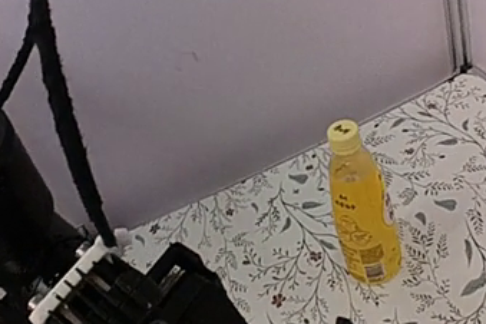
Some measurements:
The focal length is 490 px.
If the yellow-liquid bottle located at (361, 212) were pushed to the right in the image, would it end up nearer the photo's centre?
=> No
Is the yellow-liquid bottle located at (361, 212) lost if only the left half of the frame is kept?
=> Yes
